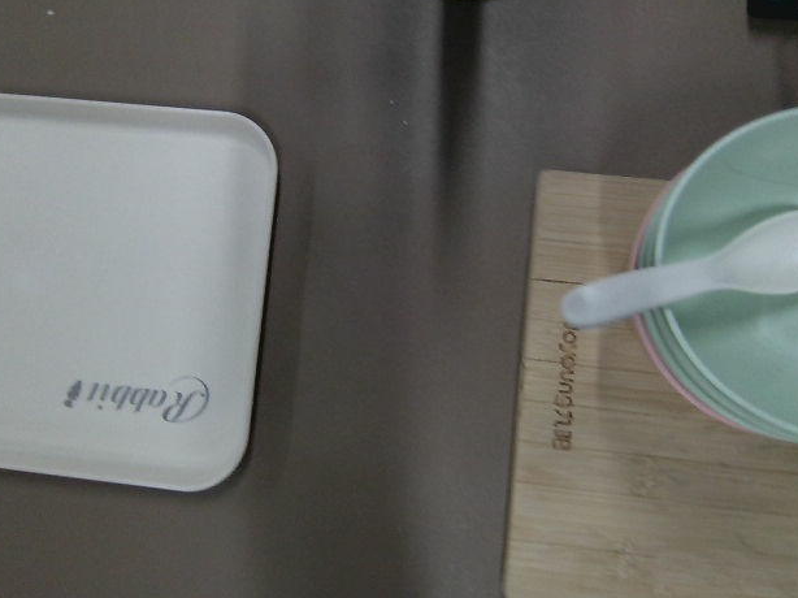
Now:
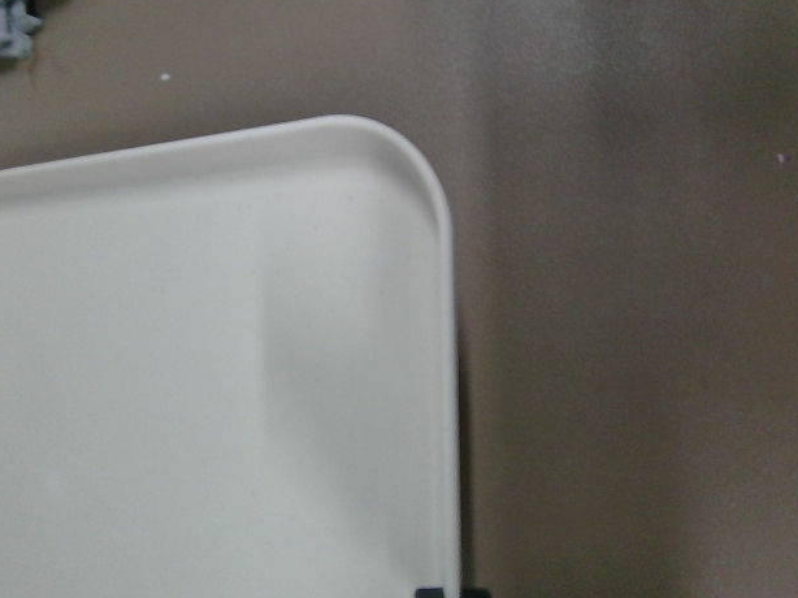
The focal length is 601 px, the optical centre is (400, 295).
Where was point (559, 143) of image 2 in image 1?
[285, 81]
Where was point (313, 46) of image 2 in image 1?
[150, 7]
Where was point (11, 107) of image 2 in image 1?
out of view
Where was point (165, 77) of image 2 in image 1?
[51, 12]
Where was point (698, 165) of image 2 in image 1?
[355, 100]
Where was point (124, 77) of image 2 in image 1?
[22, 9]
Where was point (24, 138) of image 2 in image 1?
out of view
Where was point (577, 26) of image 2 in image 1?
[301, 18]
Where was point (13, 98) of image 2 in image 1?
out of view
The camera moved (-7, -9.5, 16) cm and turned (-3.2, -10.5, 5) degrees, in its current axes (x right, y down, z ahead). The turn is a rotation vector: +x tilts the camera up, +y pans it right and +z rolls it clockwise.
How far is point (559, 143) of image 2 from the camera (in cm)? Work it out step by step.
Match in image 1: (285, 81)
Lens distortion: small
With the camera's turn undone = (285, 81) rotated by (3.2, 10.5, -5) degrees = (376, 53)
Shift in x = 376 − 559 = -183 px
Pixels from centre = 376 − 400 = -24 px
Depth = (focal length × move right − pixels from centre × move ahead) / shift = (601 × (-7) − (-24) × 16) / (-183) = (-4207 − (-384)) / (-183) = -3823 / (-183) = 20.9 cm
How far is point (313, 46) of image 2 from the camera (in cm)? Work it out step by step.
Match in image 1: (150, 7)
Lens distortion: small
With the camera's turn undone = (150, 7) rotated by (3.2, 10.5, -5) degrees = (242, 1)
Shift in x = 242 − 313 = -71 px
Pixels from centre = 242 − 400 = -158 px
Depth = (focal length × move right − pixels from centre × move ahead) / shift = (601 × (-7) − (-158) × 16) / (-71) = (-4207 − (-2528)) / (-71) = -1679 / (-71) = 23.6 cm
